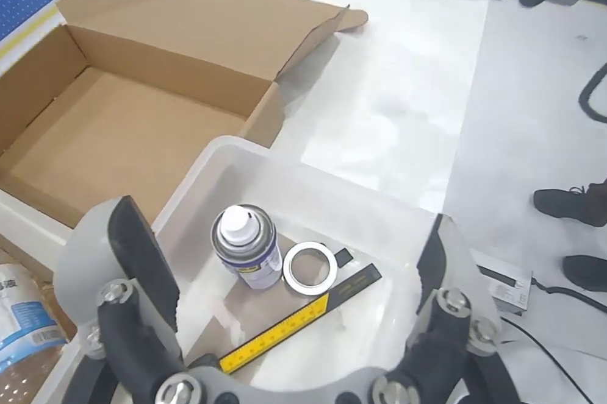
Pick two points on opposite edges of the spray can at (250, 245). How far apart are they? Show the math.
Real size ≈ 4.1 cm
Opposite edges: (224, 265), (275, 227)
Size in pixels = √((275 − 224)² + (265 − 227)²) = 64 px
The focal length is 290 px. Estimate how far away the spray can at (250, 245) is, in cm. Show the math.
Depth = focal length × real size ÷ size in pixels = 290 × 4.1 ÷ 64 = 18.6 cm
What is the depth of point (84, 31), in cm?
36.4
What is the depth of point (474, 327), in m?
0.080
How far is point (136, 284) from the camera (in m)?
0.089
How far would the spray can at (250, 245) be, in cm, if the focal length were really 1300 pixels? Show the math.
Depth = focal length × real size ÷ size in pixels = 1300 × 4.1 ÷ 64 = 83.3 cm
